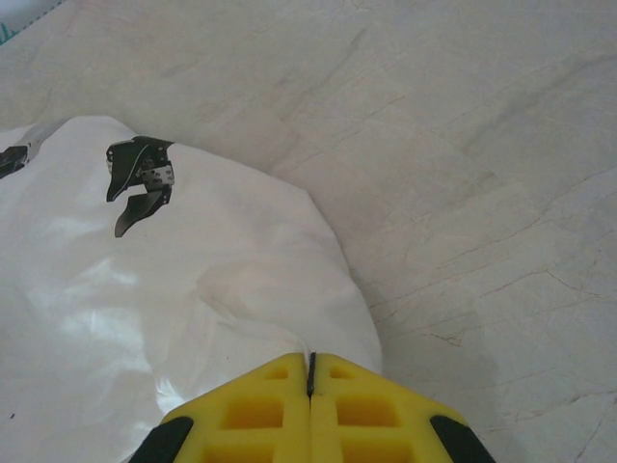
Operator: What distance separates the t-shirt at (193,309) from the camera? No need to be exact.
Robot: 0.25 metres
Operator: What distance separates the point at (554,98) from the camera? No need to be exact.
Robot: 0.23 metres
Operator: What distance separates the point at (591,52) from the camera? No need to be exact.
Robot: 0.23 metres
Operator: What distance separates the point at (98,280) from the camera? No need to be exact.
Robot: 0.29 metres
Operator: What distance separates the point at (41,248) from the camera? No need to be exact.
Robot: 0.31 metres
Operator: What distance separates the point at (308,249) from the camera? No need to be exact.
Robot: 0.24 metres
